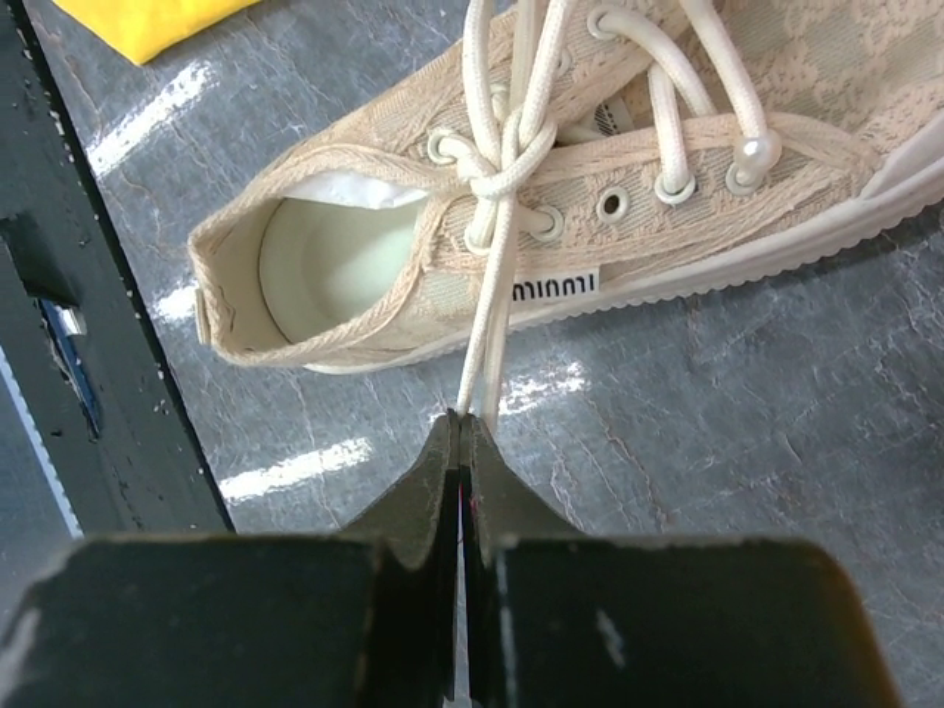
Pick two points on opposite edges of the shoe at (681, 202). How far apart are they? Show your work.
True span ~ 17.8 cm
Opposite edges: (232, 202), (932, 202)
Span in the image = 932 - 232 = 700 px
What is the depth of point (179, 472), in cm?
30.4
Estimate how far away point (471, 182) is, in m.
0.13
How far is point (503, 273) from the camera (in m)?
0.14
